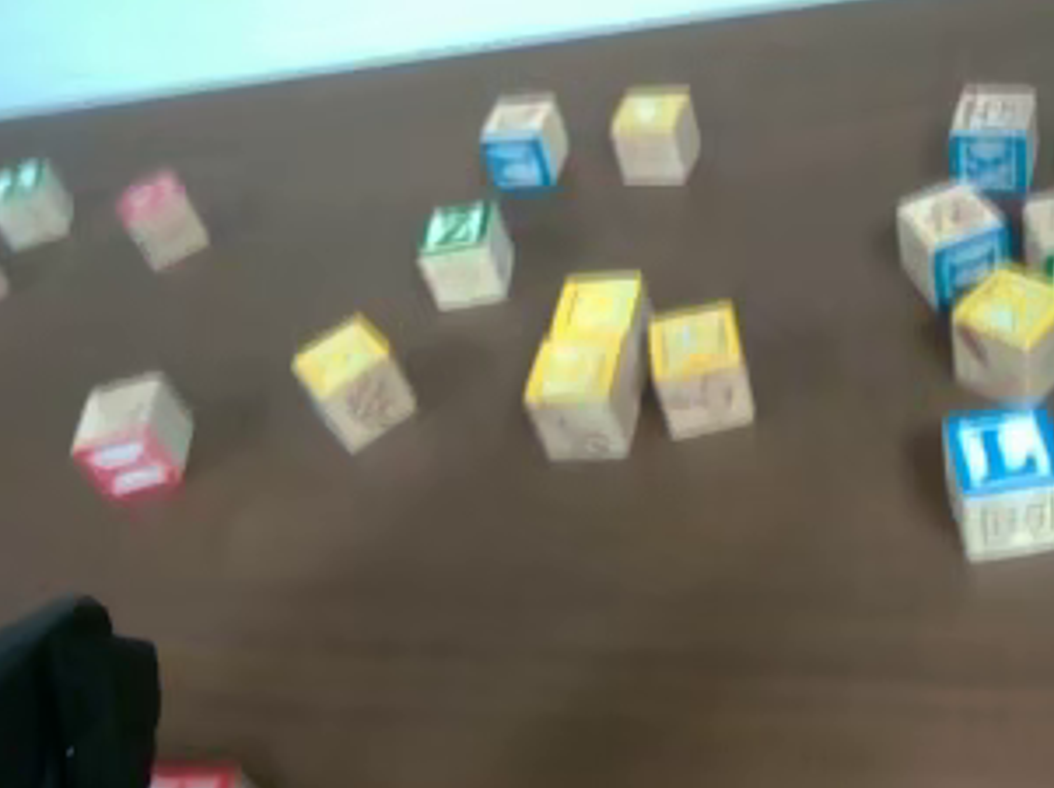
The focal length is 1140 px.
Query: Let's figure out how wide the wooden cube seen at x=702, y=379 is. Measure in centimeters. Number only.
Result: 3
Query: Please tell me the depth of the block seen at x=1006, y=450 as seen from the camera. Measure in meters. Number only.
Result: 0.33
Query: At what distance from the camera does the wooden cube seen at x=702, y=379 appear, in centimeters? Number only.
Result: 39
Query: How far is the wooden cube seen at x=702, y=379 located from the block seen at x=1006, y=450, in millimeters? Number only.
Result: 108
